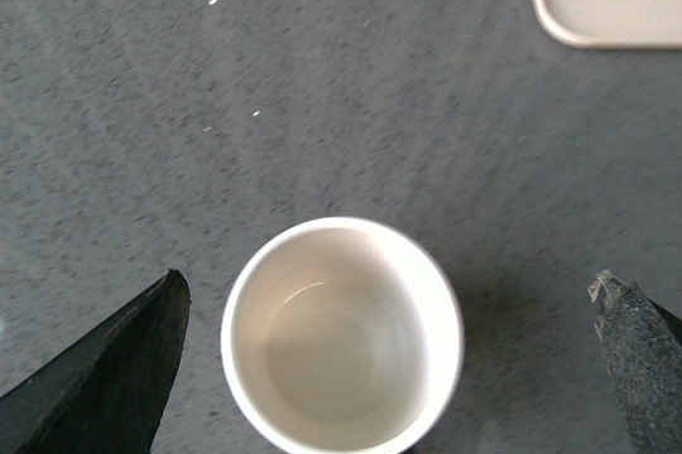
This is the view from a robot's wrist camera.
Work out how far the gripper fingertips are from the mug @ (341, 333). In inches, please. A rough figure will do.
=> Approximately 7 in.
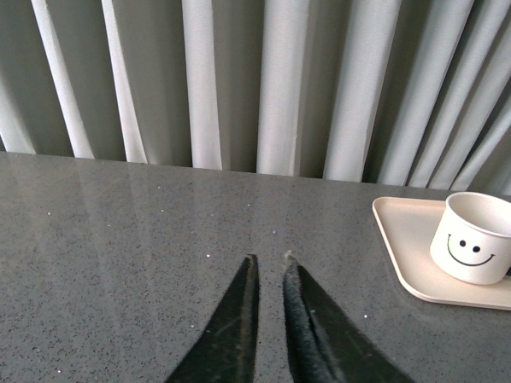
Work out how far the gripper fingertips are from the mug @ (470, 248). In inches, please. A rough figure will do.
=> Approximately 16 in.
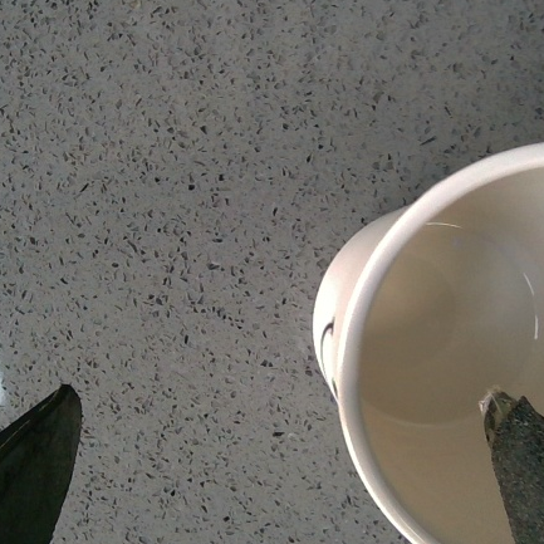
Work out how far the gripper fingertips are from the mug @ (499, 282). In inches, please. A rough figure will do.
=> Approximately 5 in.
